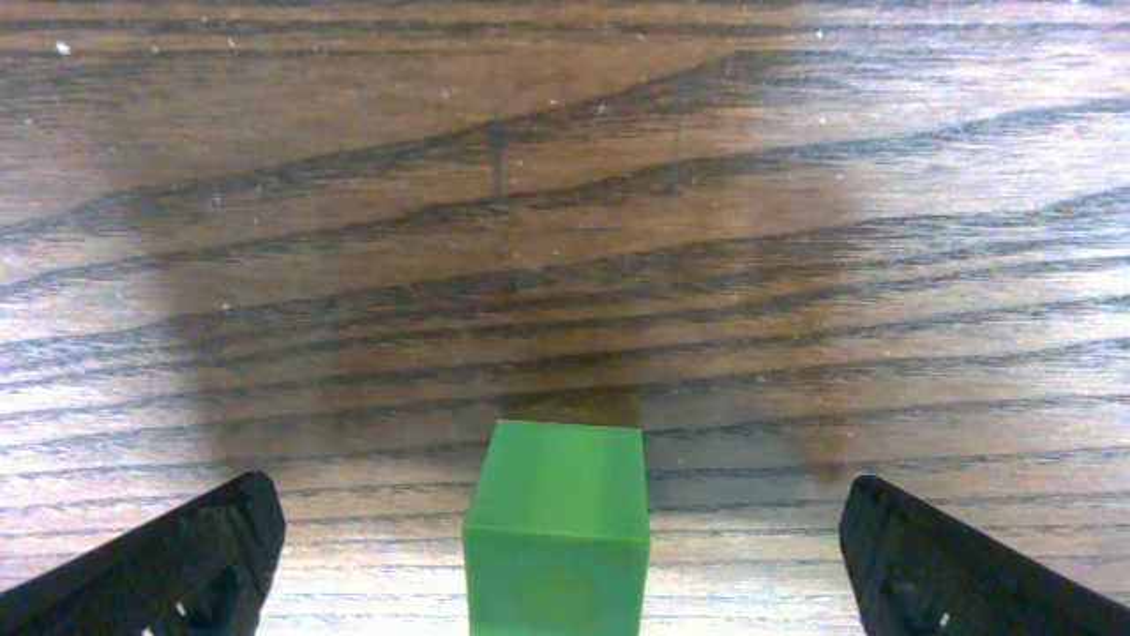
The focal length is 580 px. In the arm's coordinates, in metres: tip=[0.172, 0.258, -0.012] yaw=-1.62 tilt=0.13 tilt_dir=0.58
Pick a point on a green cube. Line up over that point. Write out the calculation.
Green cube: at (555, 527)
Spot straight below the gripper: (564, 501)
Offset right in the image ~ 0.000 m
Offset up in the image ~ 0.011 m (as if seen from straight overhead; perspective puts the point's pixel below the landing spot)
Image right, in the arm's axes = (cos(yaw), sin(yaw)) = (cos(-1.62), sin(-1.62)) = (-0.049, -0.999)
Image up, in the arm's axes = (-sin(yaw), cos(yaw)) = (0.999, -0.049)
Move = offset right * image right + offset up * image up = 0.000 * (-0.049, -0.999) + 0.011 * (0.999, -0.049) = (0.011, -0.001) m
Target = tip + move = (0.172, 0.258) + (0.011, -0.001) = (0.183, 0.257) m
Length of the move = sqrt(0.011**2 + (-0.001)**2) = 0.011 m
Lined up already (within 0.02 m)? 0.011 < 0.02, so yes
